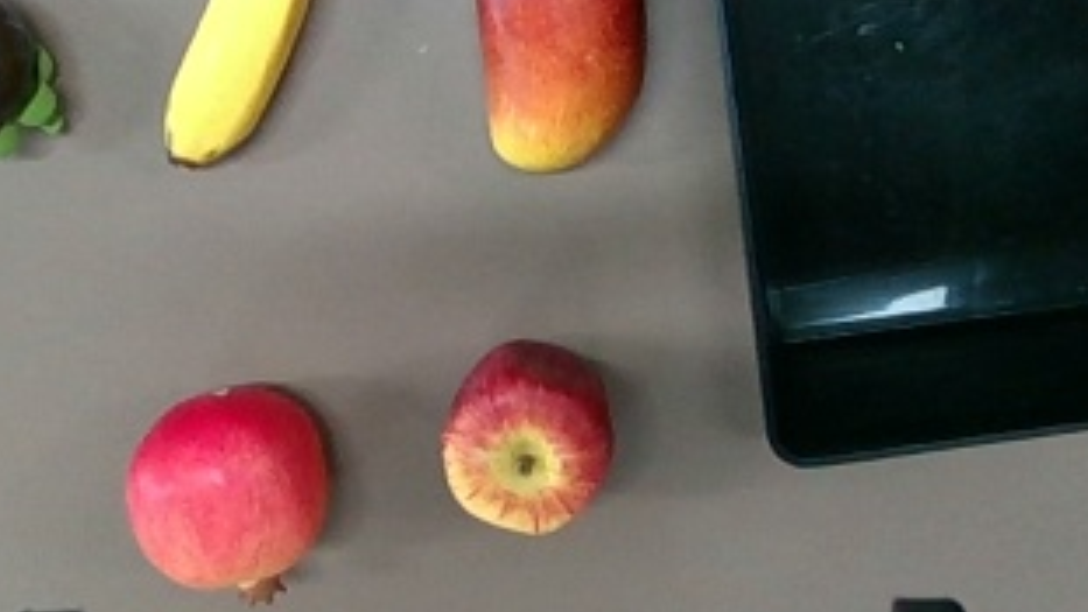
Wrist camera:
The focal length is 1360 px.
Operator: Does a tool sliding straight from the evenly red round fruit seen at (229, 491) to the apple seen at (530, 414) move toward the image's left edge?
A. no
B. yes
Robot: A.
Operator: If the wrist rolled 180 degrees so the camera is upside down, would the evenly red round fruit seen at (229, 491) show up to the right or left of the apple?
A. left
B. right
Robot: B.
